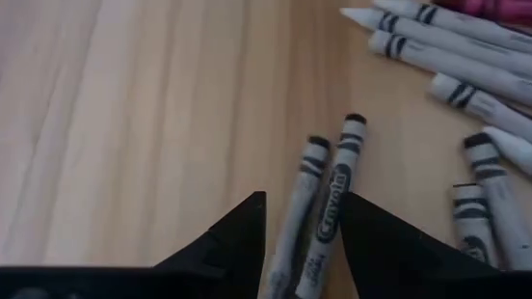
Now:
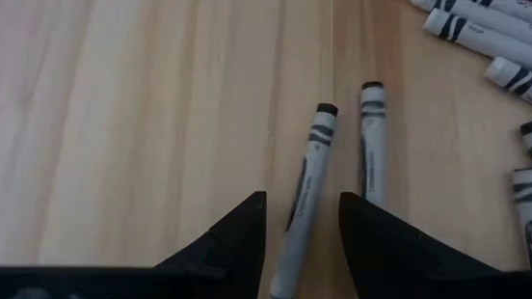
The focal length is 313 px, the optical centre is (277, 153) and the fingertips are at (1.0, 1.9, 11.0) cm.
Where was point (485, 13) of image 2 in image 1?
[426, 30]
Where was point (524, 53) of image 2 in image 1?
[464, 68]
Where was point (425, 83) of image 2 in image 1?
[371, 101]
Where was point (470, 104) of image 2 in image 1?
[415, 119]
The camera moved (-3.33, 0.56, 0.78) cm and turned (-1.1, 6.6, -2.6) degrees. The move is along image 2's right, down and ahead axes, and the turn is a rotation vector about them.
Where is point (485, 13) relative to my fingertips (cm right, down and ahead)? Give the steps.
In image 1: (426, 30)
Lens distortion: small
Without the rotation = (426, 30) rotated by (1.1, -6.6, 2.6) degrees = (390, 35)
Parallax in x = 390 − 485 = -95 px
Pixels from centre = 390 − 277 = 113 px
Depth = (focal length × move right − pixels from centre × move ahead) / parallax = (313 × (-3.33) − 113 × 0.78) / (-95) = (-1042.29 − 88.14) / (-95) = -1130.43 / (-95) = 11.9 cm
Right of the camera = (x − centre x) × depth / focal length = (485 − 277) × 11.9 / 313 = 7.9 cm
Down from the camera = (y − centre y) × depth / focal length = (13 − 153) × 11.9 / 313 = -5.3 cm
From the fingertips = (right, down, depth) − fingertips = (7.9, -5.3, 11.9) − (1.0, 1.9, 11.0) = (6.9, -7.2, 0.9) cm
Between the fingers? no
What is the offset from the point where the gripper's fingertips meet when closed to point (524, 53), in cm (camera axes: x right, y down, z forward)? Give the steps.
In image 1: (464, 68)
Lens distortion: small
Without the rotation = (464, 68) rotated by (1.1, -6.6, 2.6) degrees = (422, 74)
Parallax in x = 422 − 524 = -102 px
Pixels from centre = 422 − 277 = 145 px
Depth = (focal length × move right − pixels from centre × move ahead) / parallax = (313 × (-3.33) − 145 × 0.78) / (-102) = (-1042.29 − 113.1) / (-102) = -1155.39 / (-102) = 11.3 cm
Right of the camera = (x − centre x) × depth / focal length = (524 − 277) × 11.3 / 313 = 8.9 cm
Down from the camera = (y − centre y) × depth / focal length = (53 − 153) × 11.3 / 313 = -3.6 cm
From the fingertips = (right, down, depth) − fingertips = (8.9, -3.6, 11.3) − (1.0, 1.9, 11.0) = (7.9, -5.5, 0.3) cm
Between the fingers? no
